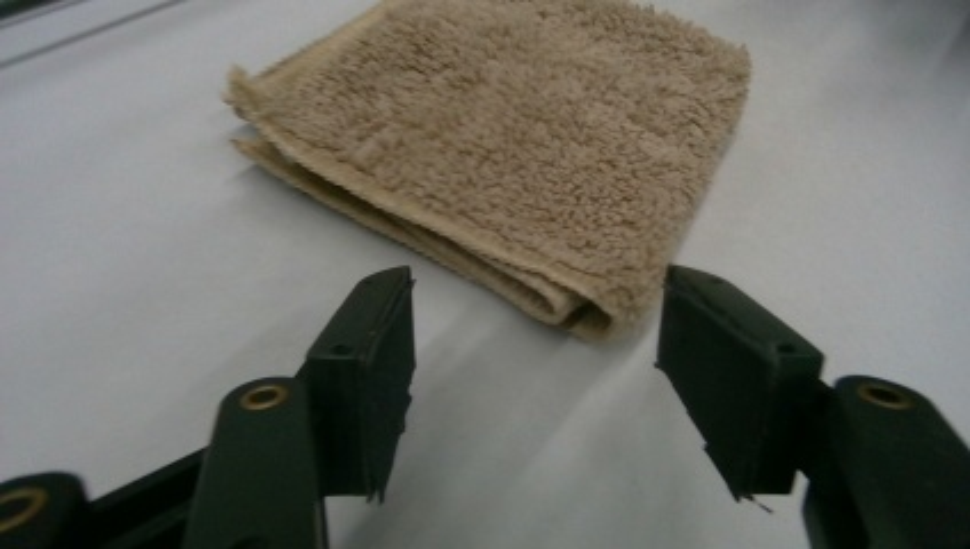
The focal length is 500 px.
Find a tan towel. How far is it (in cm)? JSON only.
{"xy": [506, 126], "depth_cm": 14.7}
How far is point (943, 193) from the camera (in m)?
0.177
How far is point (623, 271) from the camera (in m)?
0.124
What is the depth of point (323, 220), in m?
0.144
